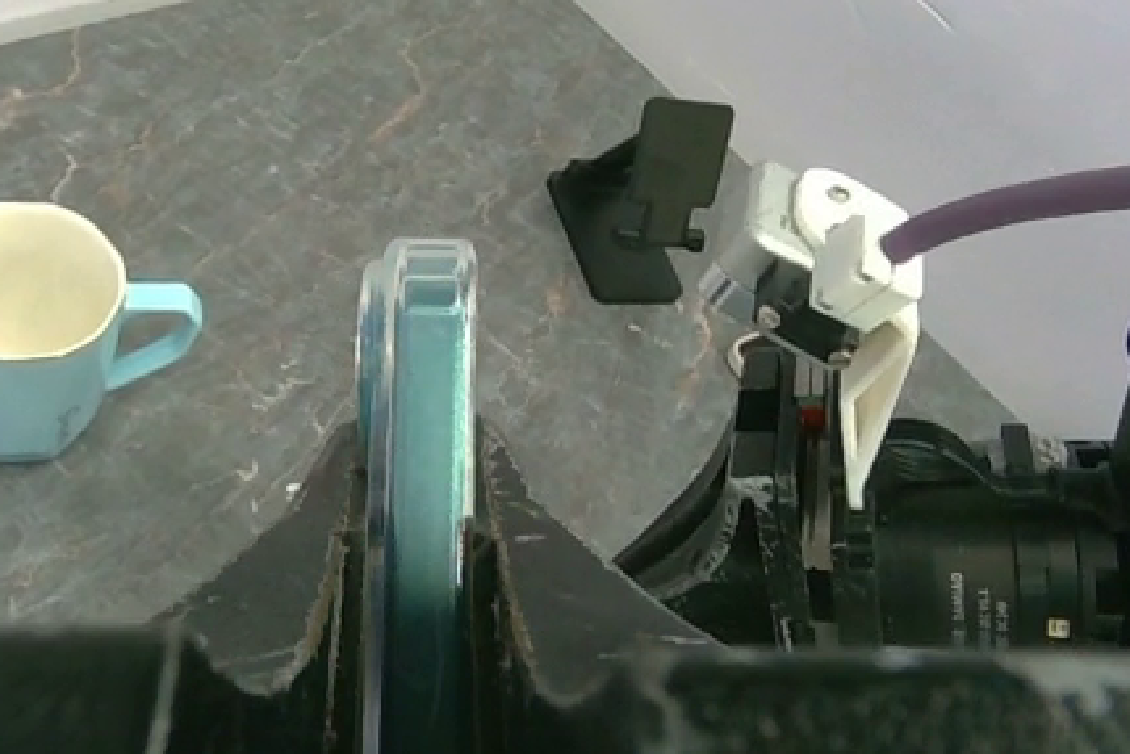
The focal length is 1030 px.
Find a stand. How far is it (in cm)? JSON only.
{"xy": [681, 143], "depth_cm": 64.7}
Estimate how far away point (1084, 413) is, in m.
0.77
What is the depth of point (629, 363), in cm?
66.4
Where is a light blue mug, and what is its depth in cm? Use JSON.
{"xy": [30, 300], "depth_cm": 43.4}
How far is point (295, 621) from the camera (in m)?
0.08
